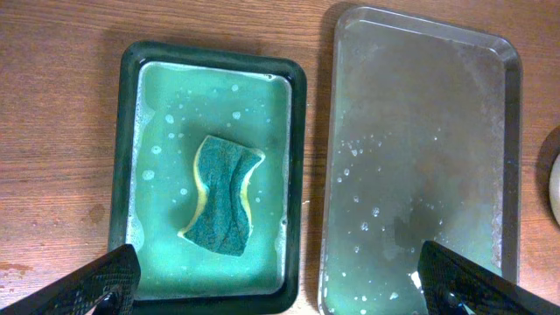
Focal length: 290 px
Before grasping the green-and-yellow sponge near (222, 195), does the gripper need to go left? Format: JSON
Answer: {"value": true}
is it lined up with the small green tray near (296, 175) within 0.05 m or not
Format: JSON
Answer: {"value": false}
How far should I advance the hand so its fingertips are level with the small green tray near (296, 175) (m)? Format: JSON
Answer: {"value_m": 0.217}
